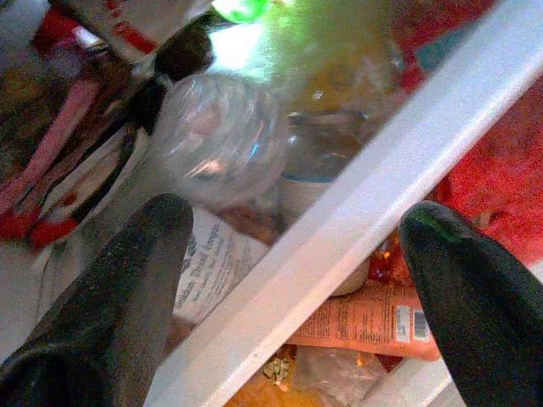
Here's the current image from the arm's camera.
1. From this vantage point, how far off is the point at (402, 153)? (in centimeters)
Roughly 11.5 cm.
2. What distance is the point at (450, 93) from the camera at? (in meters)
Looks like 0.114 m.
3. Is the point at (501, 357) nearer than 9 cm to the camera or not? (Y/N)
Y
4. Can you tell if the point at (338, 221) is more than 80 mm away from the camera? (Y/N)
Y
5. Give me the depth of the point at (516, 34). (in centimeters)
About 11.2 cm from the camera.
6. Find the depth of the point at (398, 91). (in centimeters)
23.3 cm.
